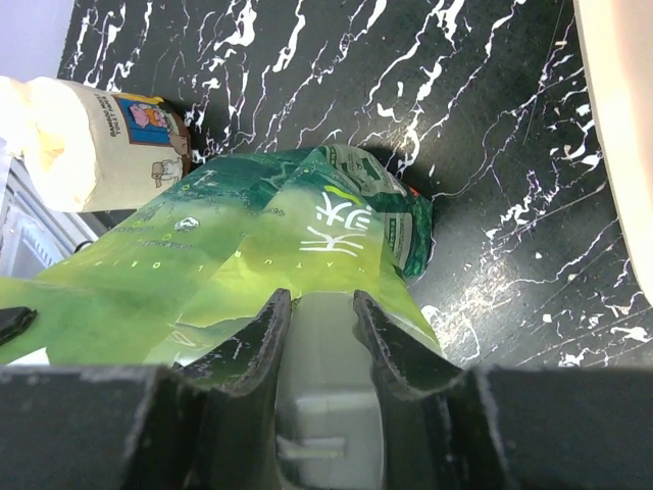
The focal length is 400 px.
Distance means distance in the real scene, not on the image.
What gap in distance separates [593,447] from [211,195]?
25.0 cm

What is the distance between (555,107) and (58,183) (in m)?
0.409

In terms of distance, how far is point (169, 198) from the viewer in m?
0.267

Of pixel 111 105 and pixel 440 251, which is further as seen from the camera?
pixel 111 105

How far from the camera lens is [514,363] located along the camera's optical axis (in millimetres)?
319

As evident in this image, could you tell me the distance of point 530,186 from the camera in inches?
11.36

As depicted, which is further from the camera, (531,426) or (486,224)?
(486,224)

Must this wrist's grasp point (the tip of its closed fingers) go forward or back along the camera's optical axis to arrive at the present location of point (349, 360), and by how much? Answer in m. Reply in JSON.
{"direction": "back", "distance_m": 0.046}

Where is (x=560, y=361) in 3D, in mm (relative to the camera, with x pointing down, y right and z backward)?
(86, 176, -303)

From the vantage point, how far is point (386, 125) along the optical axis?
0.328 meters

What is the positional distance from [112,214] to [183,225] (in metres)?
0.342

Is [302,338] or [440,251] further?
[440,251]

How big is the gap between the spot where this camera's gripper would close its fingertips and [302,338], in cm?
3.5

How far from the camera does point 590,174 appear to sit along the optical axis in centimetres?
27.0

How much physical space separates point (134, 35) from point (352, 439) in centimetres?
49.4

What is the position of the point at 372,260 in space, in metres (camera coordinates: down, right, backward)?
(0.005, 0.020, -0.186)

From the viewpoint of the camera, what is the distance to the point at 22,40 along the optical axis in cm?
48.2

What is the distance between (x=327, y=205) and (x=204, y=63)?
0.913 ft

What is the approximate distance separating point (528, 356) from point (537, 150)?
0.519 feet

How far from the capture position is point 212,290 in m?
0.178

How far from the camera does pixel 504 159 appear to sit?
29.3 centimetres

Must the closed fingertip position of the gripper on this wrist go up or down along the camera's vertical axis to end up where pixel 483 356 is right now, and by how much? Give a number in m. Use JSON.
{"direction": "down", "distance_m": 0.070}

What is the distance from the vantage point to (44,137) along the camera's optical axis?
34.6cm

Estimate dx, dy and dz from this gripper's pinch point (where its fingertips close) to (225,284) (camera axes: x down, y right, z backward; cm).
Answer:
(-0.4, -4.5, -3.0)

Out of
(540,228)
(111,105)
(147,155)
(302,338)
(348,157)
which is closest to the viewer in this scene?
(302,338)

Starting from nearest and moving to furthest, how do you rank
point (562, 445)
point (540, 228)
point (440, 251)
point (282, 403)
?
point (562, 445)
point (282, 403)
point (540, 228)
point (440, 251)

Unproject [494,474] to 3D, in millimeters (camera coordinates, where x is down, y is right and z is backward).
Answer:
(20, 14, -35)
